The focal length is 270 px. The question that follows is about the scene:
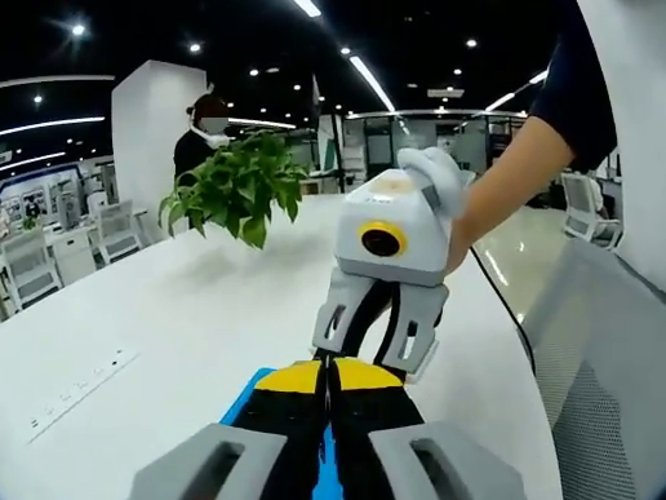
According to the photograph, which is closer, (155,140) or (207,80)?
(155,140)

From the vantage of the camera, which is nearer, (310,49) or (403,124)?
(310,49)

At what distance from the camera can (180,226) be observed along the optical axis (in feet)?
7.910

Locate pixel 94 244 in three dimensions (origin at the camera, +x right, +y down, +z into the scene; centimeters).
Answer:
(-241.1, -1.9, 198.2)

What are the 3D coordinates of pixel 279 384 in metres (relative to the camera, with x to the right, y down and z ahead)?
(-0.019, 0.049, 0.089)

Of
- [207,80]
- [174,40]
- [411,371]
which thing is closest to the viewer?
[411,371]

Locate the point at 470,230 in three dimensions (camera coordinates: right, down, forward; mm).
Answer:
(122, -16, 220)

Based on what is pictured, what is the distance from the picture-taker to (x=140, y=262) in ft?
2.565

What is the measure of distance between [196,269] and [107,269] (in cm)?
42.6

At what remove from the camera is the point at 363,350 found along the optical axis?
36.0 centimetres

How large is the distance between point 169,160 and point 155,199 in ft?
1.641

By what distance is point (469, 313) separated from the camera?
0.408 m

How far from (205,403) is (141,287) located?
486mm

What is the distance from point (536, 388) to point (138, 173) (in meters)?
3.626

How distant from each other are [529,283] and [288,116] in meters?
5.267

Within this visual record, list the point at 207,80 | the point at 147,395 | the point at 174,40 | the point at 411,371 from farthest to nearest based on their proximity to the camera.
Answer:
1. the point at 207,80
2. the point at 174,40
3. the point at 147,395
4. the point at 411,371

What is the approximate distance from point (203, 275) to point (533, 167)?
0.708m

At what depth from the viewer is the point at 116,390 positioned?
0.835 ft

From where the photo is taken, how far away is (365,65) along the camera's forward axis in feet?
12.581

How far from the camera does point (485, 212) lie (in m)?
0.219

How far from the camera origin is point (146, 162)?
2.487 meters

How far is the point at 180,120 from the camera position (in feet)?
9.001

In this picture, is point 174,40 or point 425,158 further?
point 174,40
